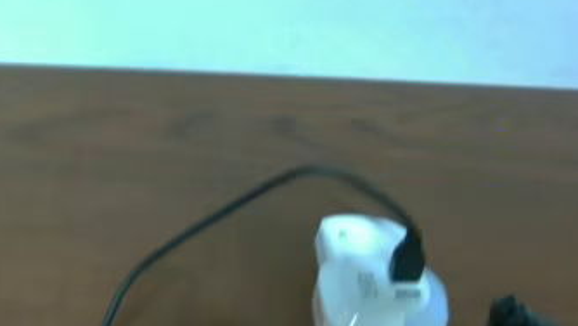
- How far back from the spot at (411, 306) is the spot at (73, 247) along the optical axis? Reply in plain English.
- The spot at (73, 247) is 5.6 cm farther back.
- Who's closer to the camera, the spot at (213, 6) or the spot at (94, 238)? Reply in plain English.
- The spot at (94, 238) is in front.
- When you look at this picture and think about how far things are from the camera, which would you say is nearer, the spot at (274, 155) or the spot at (231, 224)? Reply in plain English.
- Closer: the spot at (231, 224)
- How much distance separates the camera from the spot at (165, 23)? Reply in plain English.
- Close to 52.0 cm.
